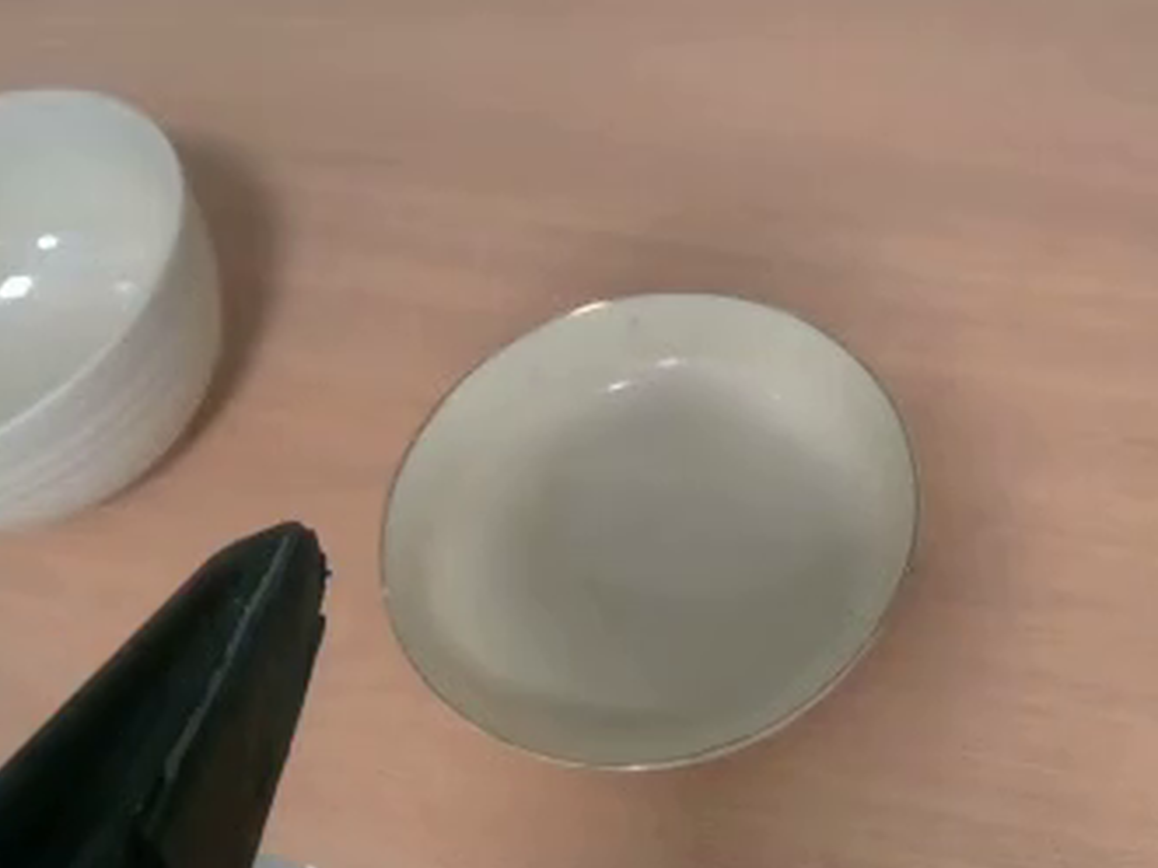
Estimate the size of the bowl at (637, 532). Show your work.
True size ~ 14.8 cm
Opposite edges: (386, 532), (914, 532)
Size in pixels = 914 - 386 = 528 px
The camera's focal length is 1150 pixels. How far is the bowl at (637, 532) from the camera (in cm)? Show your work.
Distance from the camera = focal length * true size / size in pixels = 1150 * 14.8 / 528 = 32.2 cm
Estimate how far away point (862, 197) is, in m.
0.383
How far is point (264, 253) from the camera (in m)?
0.406
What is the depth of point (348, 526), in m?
0.340
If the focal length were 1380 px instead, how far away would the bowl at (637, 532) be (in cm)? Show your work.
Distance from the camera = focal length * true size / size in pixels = 1380 * 14.8 / 528 = 38.7 cm
